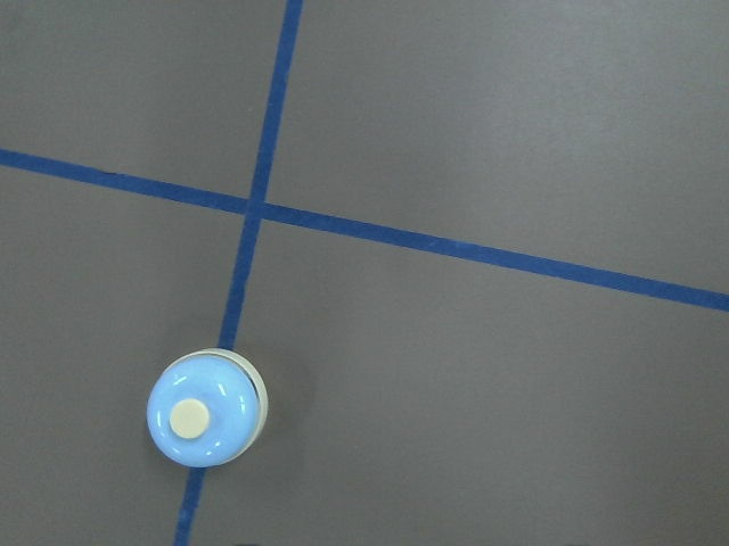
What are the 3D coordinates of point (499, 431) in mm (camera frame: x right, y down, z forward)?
(80, 95, 310)

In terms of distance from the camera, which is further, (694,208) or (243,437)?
(694,208)

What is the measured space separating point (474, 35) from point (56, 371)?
0.331m

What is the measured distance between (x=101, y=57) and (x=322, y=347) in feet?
0.766

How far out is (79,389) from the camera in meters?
0.322

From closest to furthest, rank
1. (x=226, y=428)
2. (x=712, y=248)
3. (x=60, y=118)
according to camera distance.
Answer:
(x=226, y=428)
(x=712, y=248)
(x=60, y=118)

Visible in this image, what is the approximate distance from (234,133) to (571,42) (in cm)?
21.5

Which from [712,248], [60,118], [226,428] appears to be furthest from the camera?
[60,118]

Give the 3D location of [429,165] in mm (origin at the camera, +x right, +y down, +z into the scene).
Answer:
(40, -65, 321)

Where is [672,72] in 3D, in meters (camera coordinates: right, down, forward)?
(0.187, -0.121, 0.318)

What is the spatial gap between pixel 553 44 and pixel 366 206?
0.498 feet

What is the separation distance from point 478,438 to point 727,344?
6.15 inches

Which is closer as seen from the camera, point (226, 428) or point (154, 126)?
point (226, 428)

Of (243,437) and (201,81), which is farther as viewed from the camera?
(201,81)

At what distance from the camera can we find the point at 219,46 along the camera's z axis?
13.13 inches

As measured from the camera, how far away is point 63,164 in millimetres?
331

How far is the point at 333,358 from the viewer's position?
317mm

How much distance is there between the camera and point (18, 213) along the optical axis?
0.331 meters

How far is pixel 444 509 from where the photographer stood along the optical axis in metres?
0.309

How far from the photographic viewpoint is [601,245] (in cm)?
31.3

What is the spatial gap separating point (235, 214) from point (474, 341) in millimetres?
165

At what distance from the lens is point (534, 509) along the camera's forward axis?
307mm

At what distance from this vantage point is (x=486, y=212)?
317 millimetres
